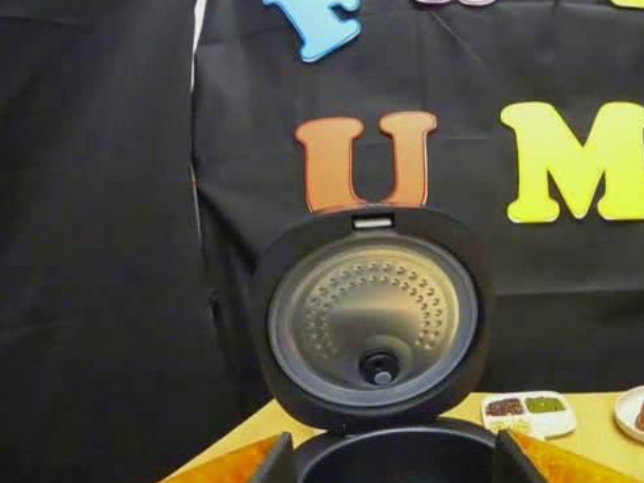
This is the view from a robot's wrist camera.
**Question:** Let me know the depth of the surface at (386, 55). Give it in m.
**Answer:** 0.914 m.

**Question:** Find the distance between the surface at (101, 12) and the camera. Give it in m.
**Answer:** 0.820 m.

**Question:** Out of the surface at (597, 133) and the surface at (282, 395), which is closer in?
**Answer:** The surface at (282, 395).

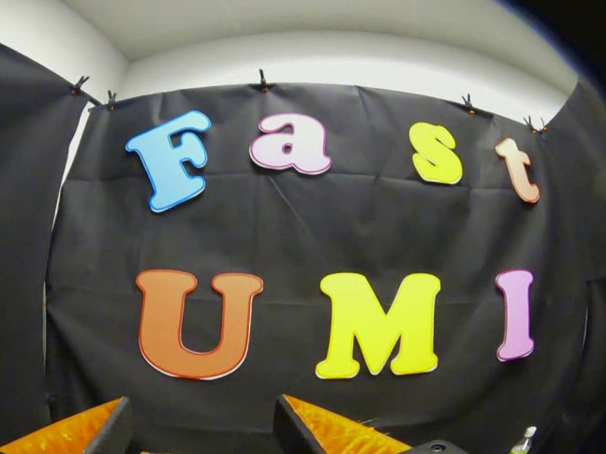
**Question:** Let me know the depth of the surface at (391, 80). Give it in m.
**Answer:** 1.300 m.

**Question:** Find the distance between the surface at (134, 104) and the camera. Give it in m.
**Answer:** 0.741 m.

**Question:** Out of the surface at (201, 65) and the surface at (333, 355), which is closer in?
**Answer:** The surface at (333, 355).

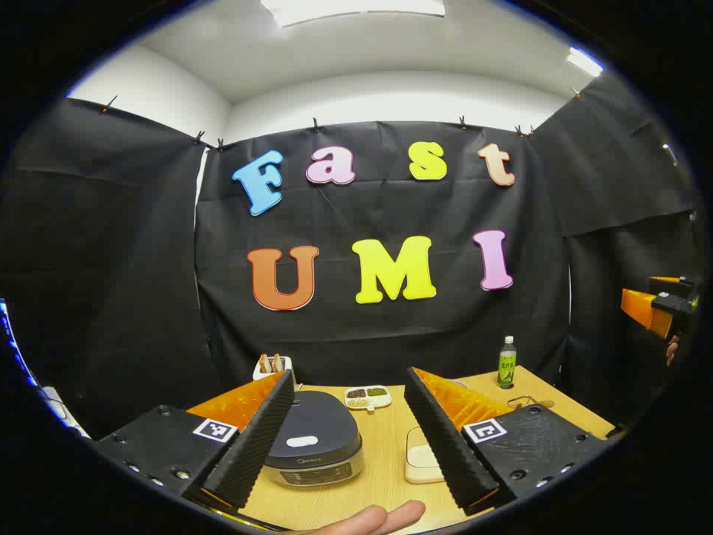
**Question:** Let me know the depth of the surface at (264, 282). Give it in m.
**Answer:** 0.999 m.

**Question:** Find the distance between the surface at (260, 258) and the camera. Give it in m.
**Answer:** 1.015 m.

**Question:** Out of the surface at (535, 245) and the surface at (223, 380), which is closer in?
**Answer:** The surface at (535, 245).

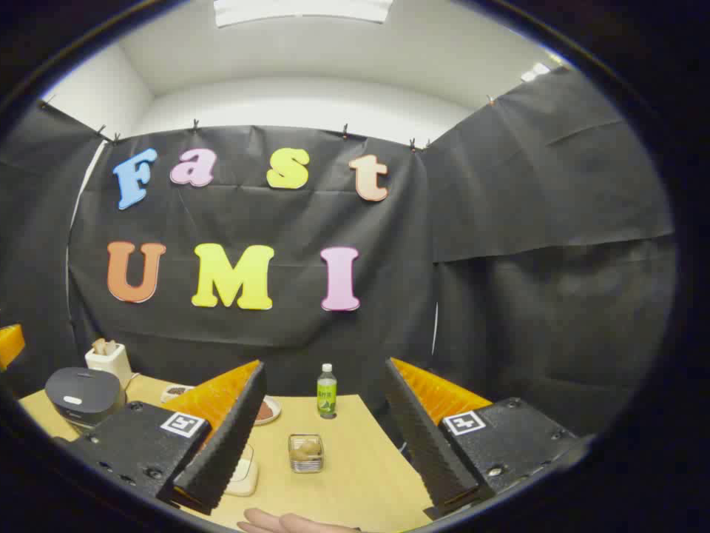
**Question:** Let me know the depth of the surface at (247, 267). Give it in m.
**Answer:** 0.928 m.

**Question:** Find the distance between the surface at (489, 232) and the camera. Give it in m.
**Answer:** 0.797 m.

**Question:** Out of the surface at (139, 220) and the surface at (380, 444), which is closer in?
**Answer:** The surface at (380, 444).

